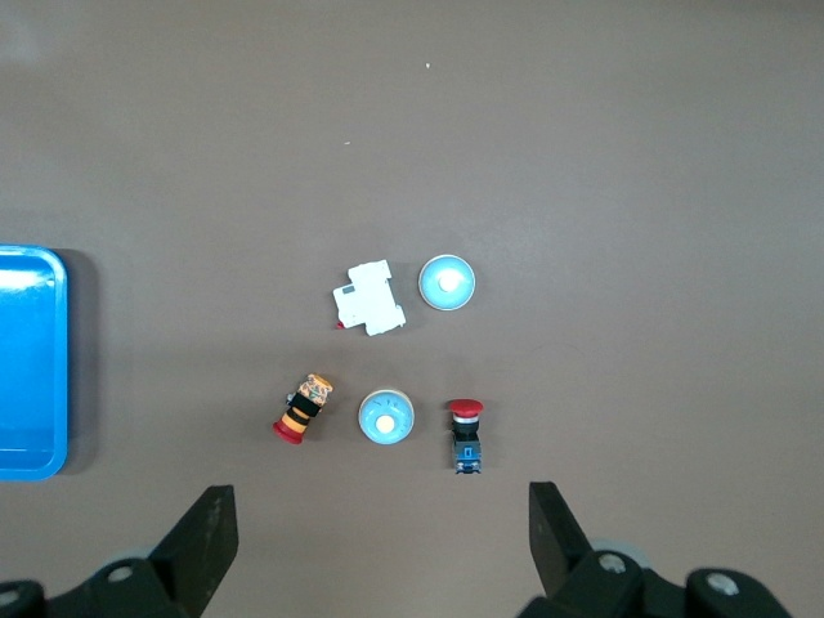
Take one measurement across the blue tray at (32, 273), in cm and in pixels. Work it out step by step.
Physical size ≈ 25.9 cm
Edges: (34, 247), (34, 479)
Apparent size = 479 − 247 = 232 px
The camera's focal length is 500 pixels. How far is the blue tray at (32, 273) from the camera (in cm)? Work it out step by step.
Distance from the camera = focal length × physical size / apparent size = 500 × 25.9 / 232 = 55.8 cm
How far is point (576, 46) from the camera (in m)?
0.567
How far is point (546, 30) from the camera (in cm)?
56.6
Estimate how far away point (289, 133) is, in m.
0.569
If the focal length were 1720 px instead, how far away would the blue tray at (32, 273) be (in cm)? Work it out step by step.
Distance from the camera = focal length × physical size / apparent size = 1720 × 25.9 / 232 = 192.0 cm
